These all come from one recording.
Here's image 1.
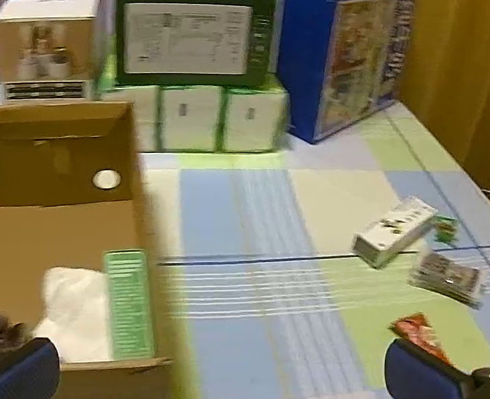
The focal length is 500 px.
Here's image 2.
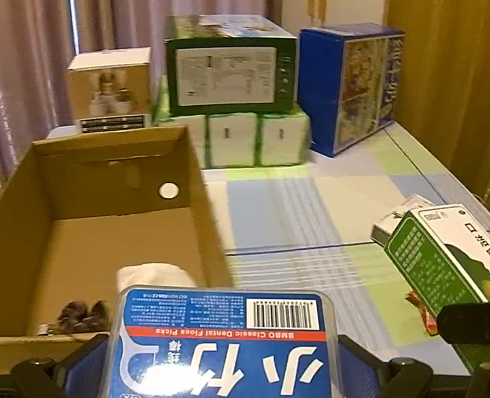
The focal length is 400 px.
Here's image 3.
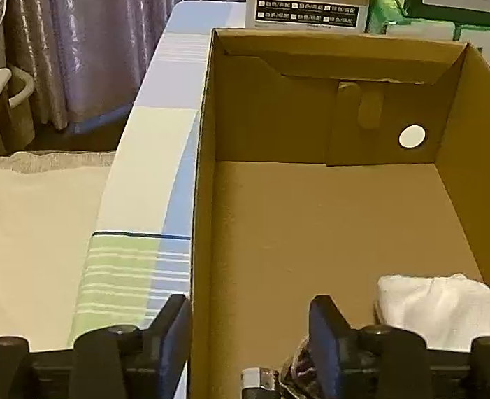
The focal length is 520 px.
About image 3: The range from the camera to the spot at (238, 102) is 42.6 centimeters.
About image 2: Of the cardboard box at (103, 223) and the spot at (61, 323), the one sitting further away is the cardboard box at (103, 223).
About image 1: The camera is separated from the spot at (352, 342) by 44.9 centimeters.
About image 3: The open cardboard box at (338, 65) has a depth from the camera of 39.9 centimeters.
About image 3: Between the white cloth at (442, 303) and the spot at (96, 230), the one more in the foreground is the white cloth at (442, 303).
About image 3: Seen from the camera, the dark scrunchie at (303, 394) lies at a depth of 28.4 centimeters.
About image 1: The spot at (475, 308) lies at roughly 50.1 centimeters from the camera.
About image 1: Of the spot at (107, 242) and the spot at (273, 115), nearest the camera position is the spot at (107, 242).
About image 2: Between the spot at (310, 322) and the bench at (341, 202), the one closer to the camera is the spot at (310, 322).
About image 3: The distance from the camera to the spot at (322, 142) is 45.3 centimeters.
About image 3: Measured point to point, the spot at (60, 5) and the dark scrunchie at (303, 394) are 153.7 centimeters apart.
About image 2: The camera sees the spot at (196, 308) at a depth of 13.8 centimeters.
